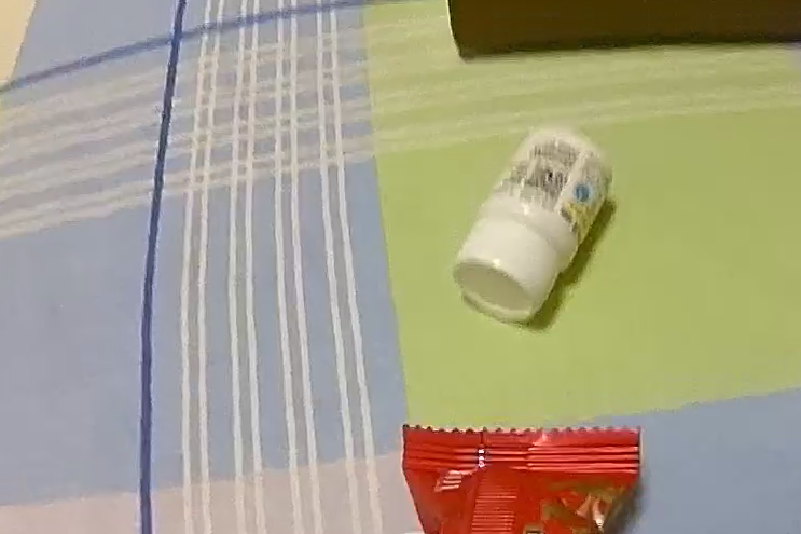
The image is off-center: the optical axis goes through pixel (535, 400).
Query: how far is the red snack packet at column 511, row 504 from the camera along each axis (x forward, y left, z up)? give three numbers in centimeters.
Result: [14.8, -0.1, -2.7]
Query: Give the small white bottle's coordinates in the camera frame, in centimeters, with axes x forward, y left, z up.
Result: [19.9, -1.1, 4.3]
